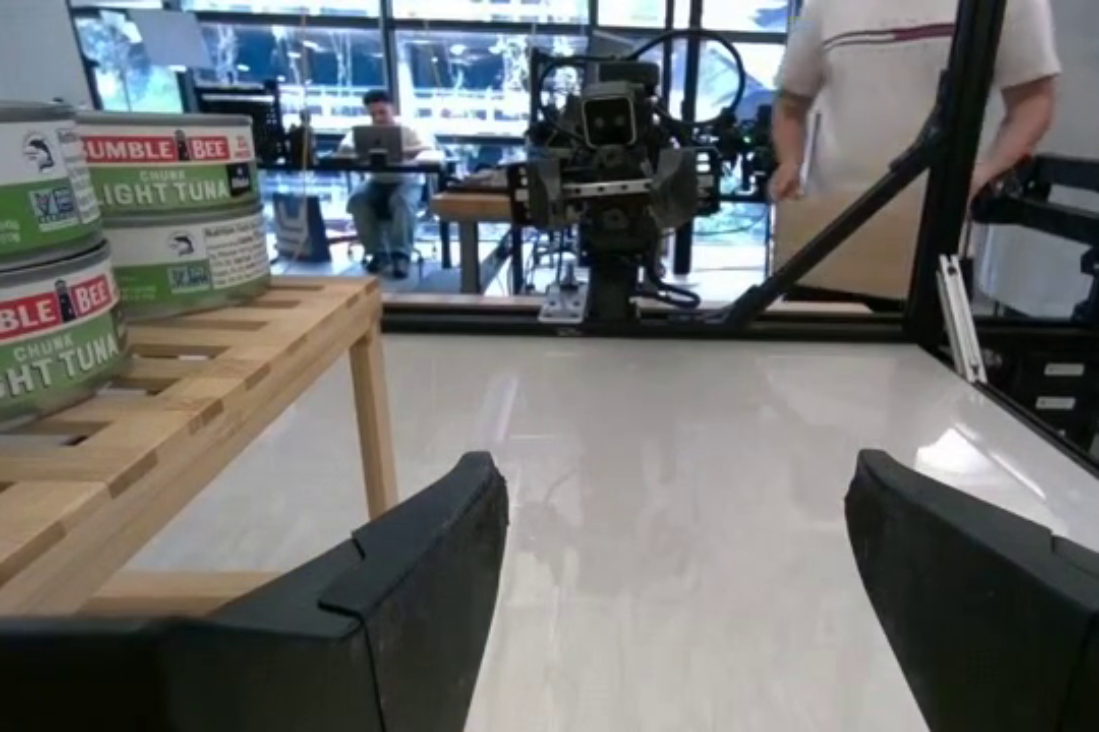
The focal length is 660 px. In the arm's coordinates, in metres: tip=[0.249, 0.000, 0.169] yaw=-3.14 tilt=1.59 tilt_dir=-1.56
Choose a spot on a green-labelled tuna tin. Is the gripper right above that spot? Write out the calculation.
Green-labelled tuna tin: pixel (27, 202)
Where the gripper would land: below the image
Offset right in the image ≈ -0.153 m
Offset up in the image ≈ 0.064 m
Image right, in the arm's axes = (cos(yaw), sin(yaw)) = (cos(-3.14), sin(-3.14)) = (-1.000, -0.002)
Image up, in the arm's axes = (-sin(yaw), cos(yaw)) = (0.002, -1.000)
Move = offset right * image right + offset up * image up = -0.153 * (-1.000, -0.002) + 0.064 * (0.002, -1.000) = (0.153, -0.064) m
New position = tip + move = (0.249, 0.000) + (0.153, -0.064) = (0.402, -0.064) m
Length of the move = sqrt(0.153^2 + (-0.064)^2) = 0.166 m
Lined up (within 0.02 m)? 0.166 >= 0.02, so no
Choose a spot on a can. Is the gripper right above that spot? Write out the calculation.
Can: pixel (171, 161)
Where the gripper would land: below the image
Offset right in the image ≈ -0.170 m
Offset up in the image ≈ 0.145 m
Image right, in the arm's axes = (cos(yaw), sin(yaw)) = (cos(-3.14), sin(-3.14)) = (-1.000, -0.002)
Image up, in the arm's axes = (-sin(yaw), cos(yaw)) = (0.002, -1.000)
Move = offset right * image right + offset up * image up = -0.170 * (-1.000, -0.002) + 0.145 * (0.002, -1.000) = (0.170, -0.145) m
New position = tip + move = (0.249, 0.000) + (0.170, -0.145) = (0.419, -0.145) m
Length of the move = sqrt(0.170^2 + (-0.145)^2) = 0.223 m
Lined up (within 0.02 m)? 0.223 >= 0.02, so no
